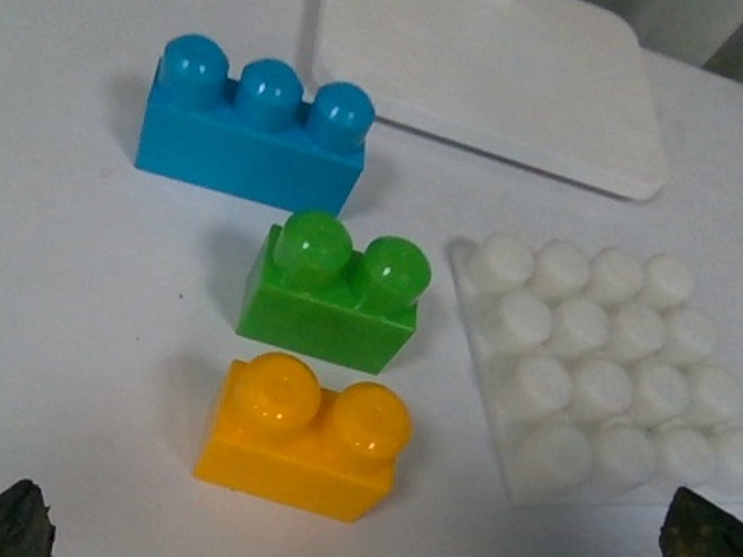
1. As seen from the wrist camera, should the blue block located at (245, 137) be pushed left or right so that it lines up with the gripper?
Right
2. Work out the camera-relative left/right, up/down and forward/back move that takes the green block located at (331, 301) to the spot where the blue block located at (245, 137) is.
Left by 0.034 meters; up by 0.072 meters; forward by 0.030 meters
3. Does the yellow block located at (290, 442) fall inside a 0.07 meters radius around the gripper's fingertips? Yes or no?
No
